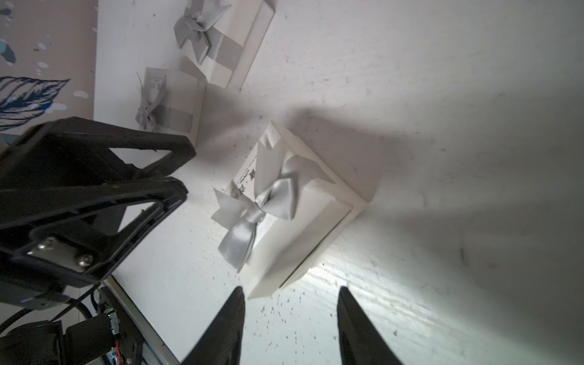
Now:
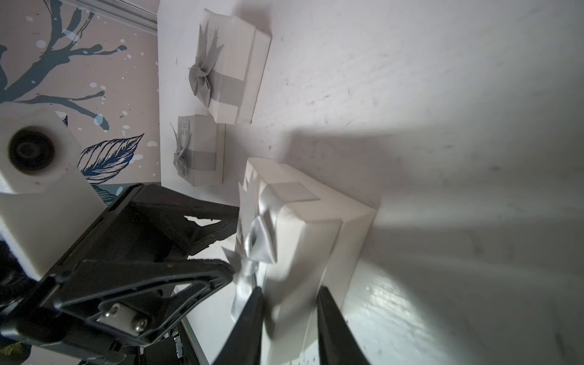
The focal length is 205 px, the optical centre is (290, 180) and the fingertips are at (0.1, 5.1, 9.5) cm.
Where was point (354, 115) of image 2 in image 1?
[349, 100]
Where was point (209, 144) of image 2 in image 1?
[187, 104]
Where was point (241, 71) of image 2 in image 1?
[242, 36]
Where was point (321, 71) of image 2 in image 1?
[323, 57]
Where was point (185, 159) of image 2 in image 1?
[156, 116]
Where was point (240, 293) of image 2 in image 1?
[237, 235]
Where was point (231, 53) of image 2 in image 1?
[236, 15]
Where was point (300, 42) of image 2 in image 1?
[306, 26]
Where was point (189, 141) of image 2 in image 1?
[164, 97]
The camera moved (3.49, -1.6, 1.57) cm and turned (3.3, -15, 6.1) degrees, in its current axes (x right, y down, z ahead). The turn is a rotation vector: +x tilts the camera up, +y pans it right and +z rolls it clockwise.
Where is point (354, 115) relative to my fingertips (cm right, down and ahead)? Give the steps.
In image 1: (349, 100)
Lens distortion: small
With the camera's turn undone = (349, 100) rotated by (-3.3, 15, -6.1) degrees = (402, 96)
Parallax in x = 402 − 354 = 48 px
Pixels from centre = 402 − 290 = 112 px
Depth = (focal length × move right − pixels from centre × move ahead) / parallax = (205 × 3.49 − 112 × 1.57) / 48 = (715.45 − 175.84) / 48 = 539.61 / 48 = 11.2 cm
Right of the camera ≈ 3.5 cm
Down from the camera ≈ -3.3 cm
Offset = (right, down, depth) − fingertips = (3.5, -3.3, 11.2) − (0.1, 5.1, 9.5) = (3.4, -8.4, 1.7) cm
Would the fingertips close on that exact spot? no
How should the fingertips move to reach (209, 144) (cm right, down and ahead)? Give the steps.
In image 1: (187, 104)
Lens distortion: small
With the camera's turn undone = (187, 104) rotated by (-3.3, 15, -6.1) degrees = (243, 131)
Parallax in x = 243 − 209 = 34 px
Pixels from centre = 243 − 290 = -47 px
Depth = (focal length × move right − pixels from centre × move ahead) / parallax = (205 × 3.49 − (-47) × 1.57) / 34 = (715.45 − (-73.79)) / 34 = 789.24 / 34 = 23.2 cm
Right of the camera ≈ -9.1 cm
Down from the camera ≈ -3.8 cm
Offset = (right, down, depth) − fingertips = (-9.1, -3.8, 23.2) − (0.1, 5.1, 9.5) = (-9.2, -8.9, 13.7) cm
Would the fingertips close on that exact spot? no
